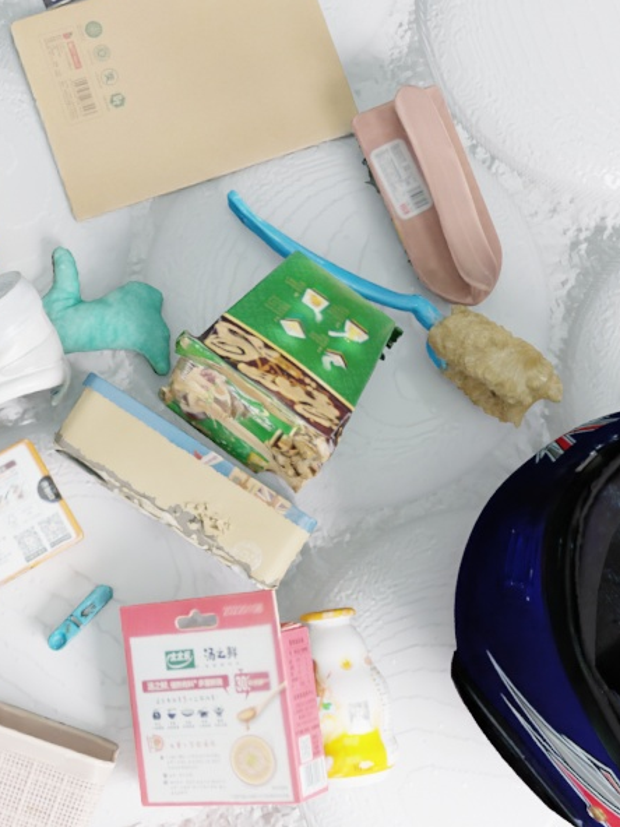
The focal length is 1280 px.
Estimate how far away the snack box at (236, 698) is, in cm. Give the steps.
Opposite edges: (211, 596), (236, 805)
True span ≈ 13.0 cm
Span in pixels = √((236 - 211)² + (805 - 596)²) = 210 px
Depth = focal length · true span / span in pixels = 1280 · 13.0 / 210 = 79.2 cm
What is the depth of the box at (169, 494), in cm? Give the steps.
Opposite edges: (71, 409), (298, 556)
True span ≈ 17.0 cm
Span in pixels = √((298 - 71)² + (556 - 409)²) = 270 px
Depth = focal length · true span / span in pixels = 1280 · 17.0 / 270 = 80.6 cm
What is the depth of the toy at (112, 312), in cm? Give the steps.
Opposite edges: (42, 299), (169, 329)
True span ≈ 8.6 cm
Span in pixels = √((169 - 42)² + (329 - 299)²) = 130 px
Depth = focal length · true span / span in pixels = 1280 · 8.6 / 130 = 84.7 cm
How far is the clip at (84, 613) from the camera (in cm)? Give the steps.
Opposite edges: (110, 586), (50, 648)
True span ≈ 5.6 cm
Span in pixels = √((110 - 50)² + (648 - 586)²) = 86 px
Depth = focal length · true span / span in pixels = 1280 · 5.6 / 86 = 83.3 cm
